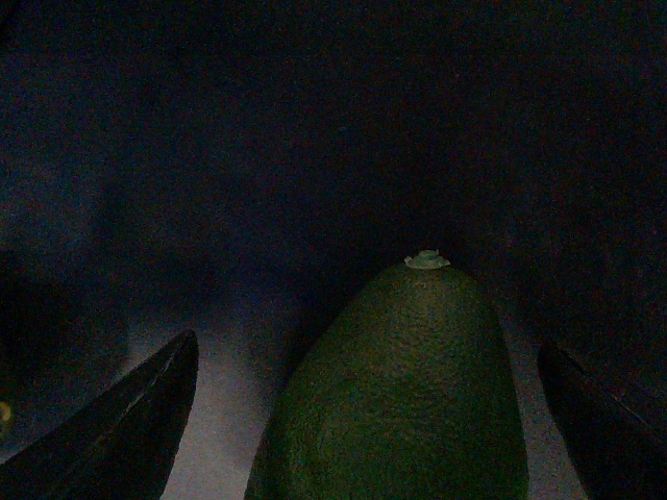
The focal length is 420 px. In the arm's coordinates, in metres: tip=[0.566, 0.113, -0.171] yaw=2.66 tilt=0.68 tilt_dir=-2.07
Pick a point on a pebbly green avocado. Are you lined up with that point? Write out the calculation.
Pebbly green avocado: pixel (401, 396)
Where the gripper would land if lowered straight down: (366, 347)
Offset right in the image: about 0.002 m
Offset up in the image: about -0.006 m
Image right, in the arm's axes = (cos(yaw), sin(yaw)) = (cos(2.66), sin(2.66)) = (-0.886, 0.463)
Image up, in the arm's axes = (-sin(yaw), cos(yaw)) = (-0.463, -0.886)
Move = offset right * image right + offset up * image up = 0.002 * (-0.886, 0.463) + (-0.006) * (-0.463, -0.886) = (0.001, 0.006) m
New position = tip + move = (0.566, 0.113) + (0.001, 0.006) = (0.567, 0.119) m
Distance to move = sqrt(0.001^2 + 0.006^2) = 0.006 m
Lined up (within 0.02 m)? 0.006 < 0.02, so yes
